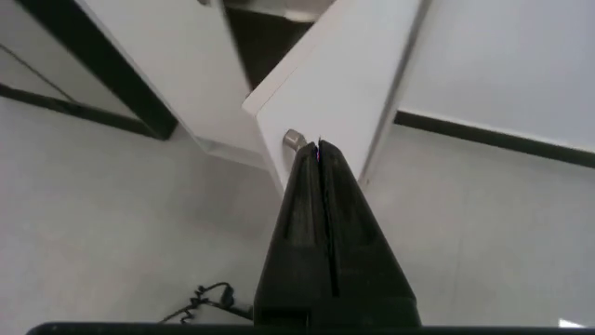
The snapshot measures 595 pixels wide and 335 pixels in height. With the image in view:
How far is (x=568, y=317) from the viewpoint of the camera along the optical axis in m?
0.741

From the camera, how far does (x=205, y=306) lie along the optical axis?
86.9 centimetres

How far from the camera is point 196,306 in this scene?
0.864 m

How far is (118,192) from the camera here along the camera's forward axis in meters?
1.029

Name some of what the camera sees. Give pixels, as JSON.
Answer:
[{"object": "handle", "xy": [293, 140]}, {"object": "door", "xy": [344, 84]}]

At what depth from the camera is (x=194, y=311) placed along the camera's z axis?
870 millimetres
